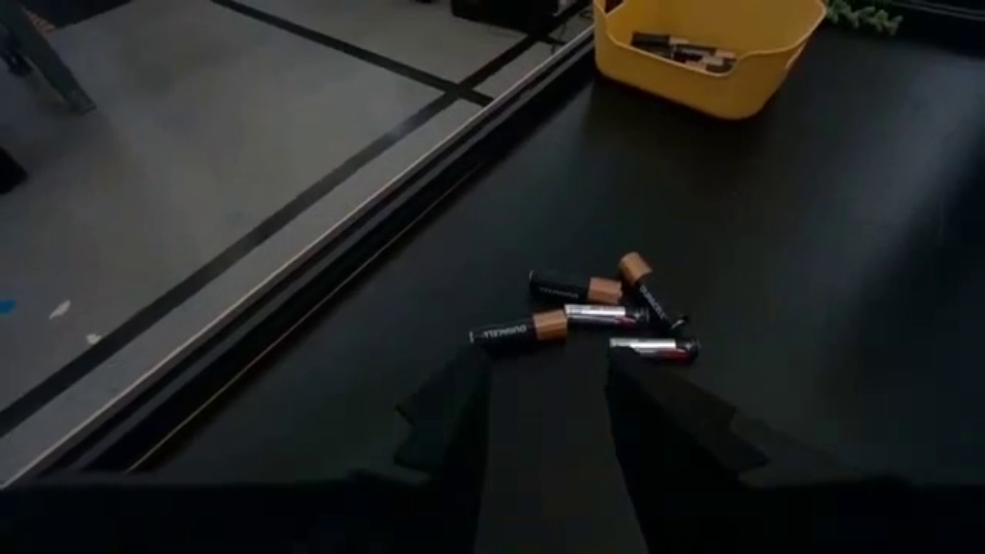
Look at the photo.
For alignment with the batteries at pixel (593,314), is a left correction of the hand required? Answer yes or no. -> no
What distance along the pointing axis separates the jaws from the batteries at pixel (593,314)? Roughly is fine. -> about 14 cm
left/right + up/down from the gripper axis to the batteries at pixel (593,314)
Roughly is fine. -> right 4 cm; down 5 cm
